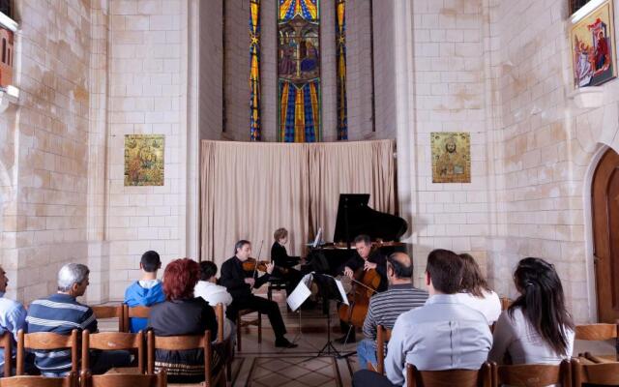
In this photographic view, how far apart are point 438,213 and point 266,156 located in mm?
3251

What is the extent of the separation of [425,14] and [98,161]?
621cm

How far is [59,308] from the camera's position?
2668mm

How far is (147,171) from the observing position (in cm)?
738

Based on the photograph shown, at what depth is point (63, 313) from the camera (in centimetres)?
265

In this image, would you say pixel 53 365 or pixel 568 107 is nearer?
pixel 53 365

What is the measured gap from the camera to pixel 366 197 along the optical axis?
6379 mm

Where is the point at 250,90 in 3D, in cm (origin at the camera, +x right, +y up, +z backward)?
(-154, 267, -1110)

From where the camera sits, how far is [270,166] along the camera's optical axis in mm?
7949

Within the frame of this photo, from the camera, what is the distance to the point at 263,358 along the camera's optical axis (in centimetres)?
436

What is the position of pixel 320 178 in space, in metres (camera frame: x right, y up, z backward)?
(0.21, 0.28, -7.99)

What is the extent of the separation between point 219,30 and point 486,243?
7.12m

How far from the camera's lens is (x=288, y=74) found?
461 inches

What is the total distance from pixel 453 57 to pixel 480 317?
6487mm

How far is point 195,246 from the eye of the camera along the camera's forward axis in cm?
747

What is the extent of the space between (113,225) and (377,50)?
6.66 m

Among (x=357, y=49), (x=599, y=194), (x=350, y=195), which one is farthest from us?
(x=357, y=49)

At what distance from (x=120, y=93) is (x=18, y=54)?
2.06m

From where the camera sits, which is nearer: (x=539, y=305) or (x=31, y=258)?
(x=539, y=305)

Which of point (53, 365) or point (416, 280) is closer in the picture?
point (53, 365)

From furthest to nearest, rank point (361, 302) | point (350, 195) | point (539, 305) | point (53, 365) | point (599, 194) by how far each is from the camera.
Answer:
point (350, 195)
point (599, 194)
point (361, 302)
point (53, 365)
point (539, 305)

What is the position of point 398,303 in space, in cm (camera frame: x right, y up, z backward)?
(57, -70, -273)

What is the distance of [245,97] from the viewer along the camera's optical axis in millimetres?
10867
